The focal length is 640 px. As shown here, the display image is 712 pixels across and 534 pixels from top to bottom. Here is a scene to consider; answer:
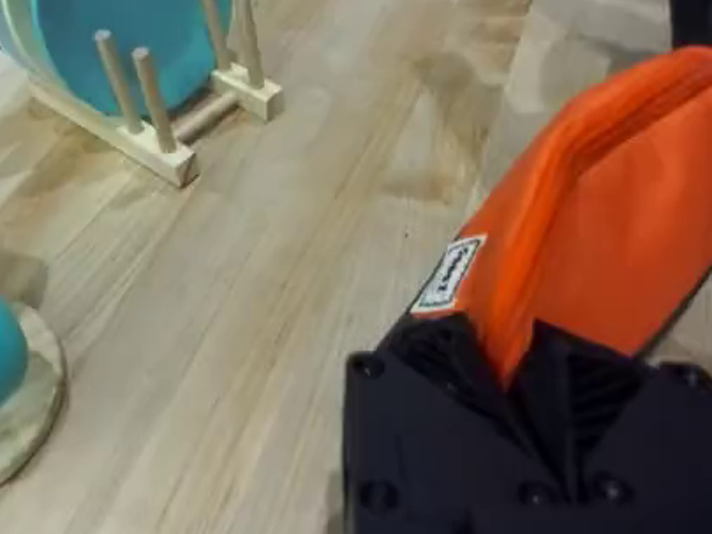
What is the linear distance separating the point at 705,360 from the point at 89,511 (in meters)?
0.26

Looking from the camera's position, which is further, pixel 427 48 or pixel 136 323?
pixel 427 48

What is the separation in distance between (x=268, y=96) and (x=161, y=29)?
0.07 meters

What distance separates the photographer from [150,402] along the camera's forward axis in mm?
261

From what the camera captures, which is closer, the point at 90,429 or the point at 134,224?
the point at 90,429

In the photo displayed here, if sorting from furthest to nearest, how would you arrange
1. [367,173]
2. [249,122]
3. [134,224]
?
[249,122] → [367,173] → [134,224]

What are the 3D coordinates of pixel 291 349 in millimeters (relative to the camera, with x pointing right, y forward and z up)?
(-28, 277, -36)

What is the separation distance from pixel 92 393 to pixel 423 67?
0.27 meters

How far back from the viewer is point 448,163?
13.70 inches

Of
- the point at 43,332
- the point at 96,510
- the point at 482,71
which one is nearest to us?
the point at 96,510

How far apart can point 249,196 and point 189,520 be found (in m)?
0.16

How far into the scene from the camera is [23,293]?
29.4 cm

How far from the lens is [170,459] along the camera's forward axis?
0.810 ft

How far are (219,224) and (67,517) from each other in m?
0.15

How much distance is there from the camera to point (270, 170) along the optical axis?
344mm

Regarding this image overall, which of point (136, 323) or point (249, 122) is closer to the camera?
point (136, 323)

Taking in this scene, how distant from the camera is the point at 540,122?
367mm

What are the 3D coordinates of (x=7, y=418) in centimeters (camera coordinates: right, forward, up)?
(-13.7, 24.6, -6.0)

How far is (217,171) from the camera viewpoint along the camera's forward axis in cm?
34.4

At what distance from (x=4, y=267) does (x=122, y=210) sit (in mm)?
62

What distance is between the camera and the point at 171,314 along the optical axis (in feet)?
0.94

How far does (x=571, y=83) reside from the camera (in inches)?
15.32

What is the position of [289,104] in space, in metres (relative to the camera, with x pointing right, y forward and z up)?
(-0.039, 0.377, 0.095)
